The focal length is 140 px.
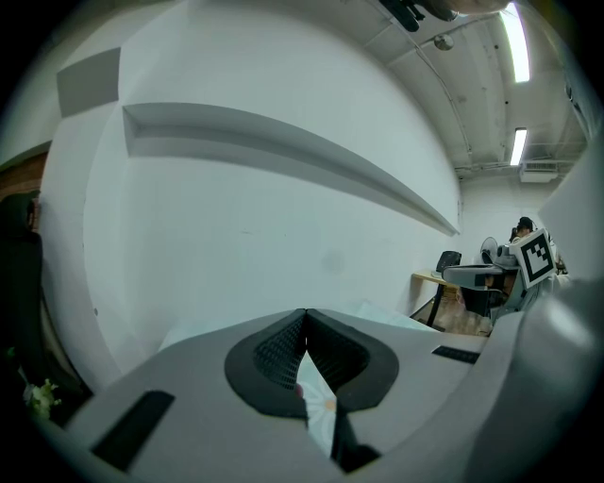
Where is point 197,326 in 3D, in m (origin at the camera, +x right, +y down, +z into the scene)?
(-0.318, 0.264, 0.334)

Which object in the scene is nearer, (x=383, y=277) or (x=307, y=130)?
(x=307, y=130)

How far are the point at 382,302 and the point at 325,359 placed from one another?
131.4 centimetres

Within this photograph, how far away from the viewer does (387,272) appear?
3.508ft

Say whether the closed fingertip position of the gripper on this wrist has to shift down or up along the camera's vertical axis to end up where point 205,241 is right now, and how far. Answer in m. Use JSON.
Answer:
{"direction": "up", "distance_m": 0.050}

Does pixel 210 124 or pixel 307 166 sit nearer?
pixel 210 124

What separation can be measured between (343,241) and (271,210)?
0.451 m

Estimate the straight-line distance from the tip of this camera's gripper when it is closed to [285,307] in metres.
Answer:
0.649

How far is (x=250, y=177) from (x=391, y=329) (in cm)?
64.7

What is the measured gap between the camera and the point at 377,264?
38.94 inches

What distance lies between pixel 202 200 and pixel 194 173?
0.119 meters

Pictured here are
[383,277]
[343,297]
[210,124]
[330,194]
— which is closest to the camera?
[210,124]

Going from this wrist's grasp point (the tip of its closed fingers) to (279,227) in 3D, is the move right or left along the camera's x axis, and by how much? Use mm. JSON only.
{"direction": "left", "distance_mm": 112}

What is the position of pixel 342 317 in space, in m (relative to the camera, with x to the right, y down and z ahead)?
(0.027, 0.054, 0.090)

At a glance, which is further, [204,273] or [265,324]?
[204,273]

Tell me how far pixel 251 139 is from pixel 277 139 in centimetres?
11.8

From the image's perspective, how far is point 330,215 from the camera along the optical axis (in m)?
0.759

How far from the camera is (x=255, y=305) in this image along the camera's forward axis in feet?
2.013

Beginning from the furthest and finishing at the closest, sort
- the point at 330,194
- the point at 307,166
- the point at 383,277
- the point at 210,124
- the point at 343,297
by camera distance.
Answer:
the point at 383,277 → the point at 343,297 → the point at 330,194 → the point at 307,166 → the point at 210,124

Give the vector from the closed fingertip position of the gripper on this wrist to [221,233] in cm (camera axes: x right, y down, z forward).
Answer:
(-33.7, -8.0, 42.1)

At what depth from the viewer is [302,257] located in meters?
0.703

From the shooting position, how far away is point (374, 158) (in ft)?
2.194

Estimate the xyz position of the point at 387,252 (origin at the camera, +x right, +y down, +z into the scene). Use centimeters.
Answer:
(67.9, 9.8, 104.1)

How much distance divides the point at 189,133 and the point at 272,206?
49.3 cm

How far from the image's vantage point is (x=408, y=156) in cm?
86.6

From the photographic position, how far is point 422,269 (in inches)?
58.54

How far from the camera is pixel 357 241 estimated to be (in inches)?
34.14
